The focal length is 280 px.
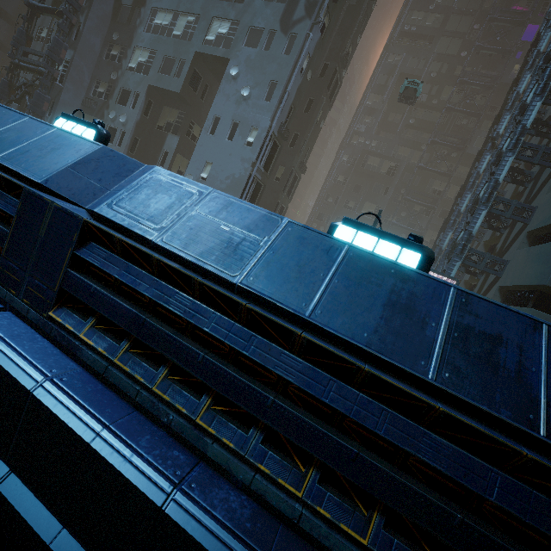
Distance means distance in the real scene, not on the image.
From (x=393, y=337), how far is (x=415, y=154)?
1705 inches

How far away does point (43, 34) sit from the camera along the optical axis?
79.7 ft

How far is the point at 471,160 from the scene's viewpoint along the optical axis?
35.4 m

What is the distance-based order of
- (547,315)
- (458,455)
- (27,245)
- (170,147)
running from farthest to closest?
(170,147) > (547,315) > (27,245) > (458,455)

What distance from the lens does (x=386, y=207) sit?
38.2 meters

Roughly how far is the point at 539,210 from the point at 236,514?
18.6 meters

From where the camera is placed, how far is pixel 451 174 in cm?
3472

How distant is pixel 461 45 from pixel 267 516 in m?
53.0

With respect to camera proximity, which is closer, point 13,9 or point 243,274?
point 243,274

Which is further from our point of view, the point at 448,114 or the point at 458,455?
the point at 448,114

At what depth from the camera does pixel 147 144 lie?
2205cm

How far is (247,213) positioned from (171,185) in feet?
3.29

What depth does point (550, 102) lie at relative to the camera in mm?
14094

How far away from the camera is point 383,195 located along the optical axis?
37.2m

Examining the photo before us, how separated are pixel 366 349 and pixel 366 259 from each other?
0.85 metres

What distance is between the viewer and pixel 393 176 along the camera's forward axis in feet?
121

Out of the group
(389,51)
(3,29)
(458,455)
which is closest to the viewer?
(458,455)

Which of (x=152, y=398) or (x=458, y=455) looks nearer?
(x=458, y=455)

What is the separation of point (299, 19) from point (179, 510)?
75.6 feet

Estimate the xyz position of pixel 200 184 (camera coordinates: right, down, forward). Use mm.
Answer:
(-859, -1036, 3143)

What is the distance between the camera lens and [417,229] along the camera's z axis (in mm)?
36062

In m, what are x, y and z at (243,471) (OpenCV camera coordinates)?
(-0.25, 1.54, 2.16)

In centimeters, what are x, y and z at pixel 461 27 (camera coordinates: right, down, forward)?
(2458, -3291, 3650)
